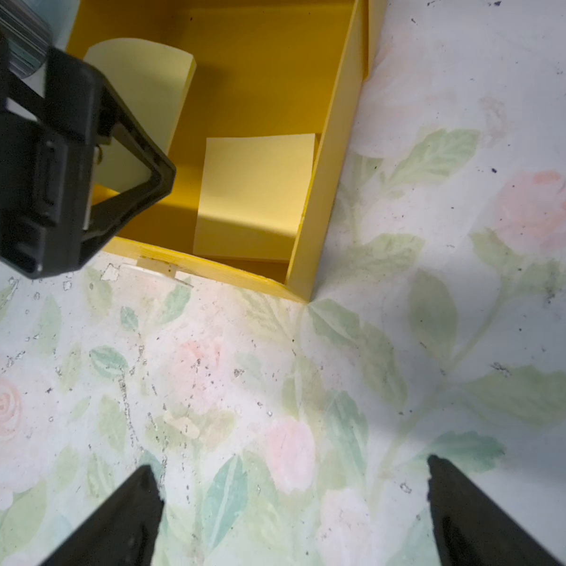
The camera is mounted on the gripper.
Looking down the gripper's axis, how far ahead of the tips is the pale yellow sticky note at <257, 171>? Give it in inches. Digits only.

6.3

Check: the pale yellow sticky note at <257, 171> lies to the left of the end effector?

yep

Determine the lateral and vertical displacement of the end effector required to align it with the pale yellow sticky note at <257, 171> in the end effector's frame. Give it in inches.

1.0 to the left, then 2.4 up

